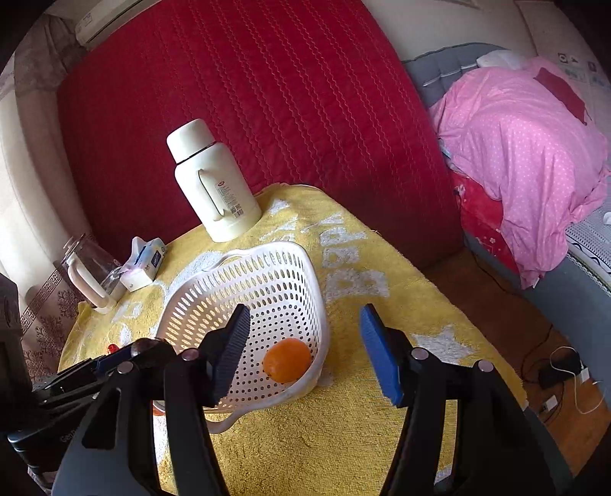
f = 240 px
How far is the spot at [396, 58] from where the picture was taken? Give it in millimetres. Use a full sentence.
The spot at [396, 58] lies at roughly 760 millimetres from the camera.
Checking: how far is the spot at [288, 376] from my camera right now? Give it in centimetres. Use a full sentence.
The distance from the camera to the spot at [288, 376] is 16.6 centimetres.
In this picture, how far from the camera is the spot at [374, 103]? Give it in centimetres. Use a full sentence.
The spot at [374, 103] sits 83.4 centimetres from the camera.
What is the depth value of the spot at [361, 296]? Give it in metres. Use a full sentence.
The range from the camera to the spot at [361, 296] is 0.239 metres.
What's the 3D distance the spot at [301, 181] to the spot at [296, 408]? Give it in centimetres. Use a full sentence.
The distance of the spot at [301, 181] from the spot at [296, 408] is about 86.3 centimetres.
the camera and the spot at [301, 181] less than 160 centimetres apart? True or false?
True
